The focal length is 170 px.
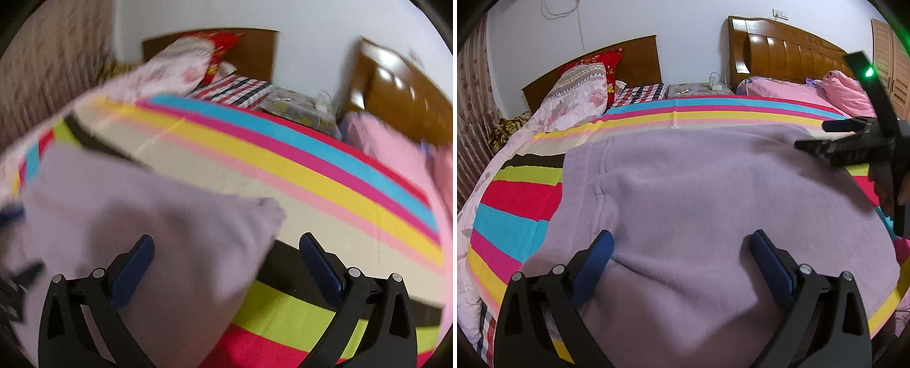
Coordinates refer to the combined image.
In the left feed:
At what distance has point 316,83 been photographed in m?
1.057

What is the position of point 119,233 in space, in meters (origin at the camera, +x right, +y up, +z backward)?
(-0.088, -0.037, -0.117)

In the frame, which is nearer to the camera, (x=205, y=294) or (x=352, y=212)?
(x=205, y=294)

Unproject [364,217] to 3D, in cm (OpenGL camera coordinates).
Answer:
(18.3, -4.1, -17.8)

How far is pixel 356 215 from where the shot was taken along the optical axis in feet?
0.592

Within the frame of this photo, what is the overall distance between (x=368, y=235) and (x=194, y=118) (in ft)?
1.160

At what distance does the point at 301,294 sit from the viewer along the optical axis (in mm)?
121

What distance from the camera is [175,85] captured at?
0.813 metres

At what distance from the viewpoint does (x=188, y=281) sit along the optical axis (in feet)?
0.322

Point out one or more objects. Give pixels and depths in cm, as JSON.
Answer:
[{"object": "striped sheet", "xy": [311, 175], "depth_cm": 22.5}, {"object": "pants", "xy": [128, 215], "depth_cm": 12.8}]

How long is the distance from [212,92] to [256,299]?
106.4 cm

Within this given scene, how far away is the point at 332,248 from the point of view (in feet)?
0.495

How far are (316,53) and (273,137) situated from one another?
4.053 ft

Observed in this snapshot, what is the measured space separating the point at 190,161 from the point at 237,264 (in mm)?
160

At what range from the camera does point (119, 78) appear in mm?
994

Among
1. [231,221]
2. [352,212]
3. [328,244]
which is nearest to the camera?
[231,221]

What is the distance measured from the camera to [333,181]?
220mm

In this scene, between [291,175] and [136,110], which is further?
[136,110]
